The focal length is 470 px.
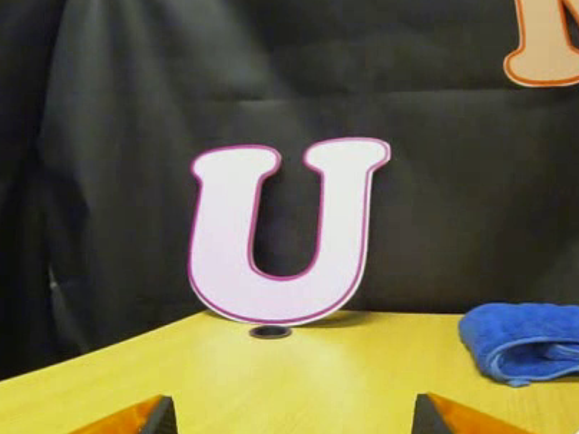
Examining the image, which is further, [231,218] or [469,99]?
[231,218]

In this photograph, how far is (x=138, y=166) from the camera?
2.282 ft

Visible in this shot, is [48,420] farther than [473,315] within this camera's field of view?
No

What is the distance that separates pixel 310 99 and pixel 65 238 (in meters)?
0.47

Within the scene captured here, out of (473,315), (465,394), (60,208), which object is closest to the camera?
(465,394)

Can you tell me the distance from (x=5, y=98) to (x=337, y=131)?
1.764 ft

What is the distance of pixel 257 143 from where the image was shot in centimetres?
69.6

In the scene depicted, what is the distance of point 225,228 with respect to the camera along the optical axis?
0.67 m

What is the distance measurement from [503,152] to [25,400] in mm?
629

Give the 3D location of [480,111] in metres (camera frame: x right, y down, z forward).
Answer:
(0.257, -0.161, 0.563)

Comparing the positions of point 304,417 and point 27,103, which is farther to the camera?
point 27,103

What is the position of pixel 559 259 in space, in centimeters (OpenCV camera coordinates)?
(36.7, 7.0, 54.5)

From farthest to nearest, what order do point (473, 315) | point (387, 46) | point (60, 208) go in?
point (60, 208) → point (387, 46) → point (473, 315)

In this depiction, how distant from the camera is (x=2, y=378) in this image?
0.61 m

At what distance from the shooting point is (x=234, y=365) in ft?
1.51

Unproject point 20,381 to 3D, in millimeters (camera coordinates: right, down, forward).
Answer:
(-253, 178, 353)

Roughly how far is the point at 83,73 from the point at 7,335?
1.679ft

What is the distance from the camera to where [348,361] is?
46.7 centimetres

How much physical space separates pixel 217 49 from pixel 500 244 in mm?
553

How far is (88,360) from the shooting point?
43.9cm

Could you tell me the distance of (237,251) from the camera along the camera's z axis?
65.5cm

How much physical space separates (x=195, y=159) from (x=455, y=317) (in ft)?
1.57

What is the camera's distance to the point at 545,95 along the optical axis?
52.3 centimetres
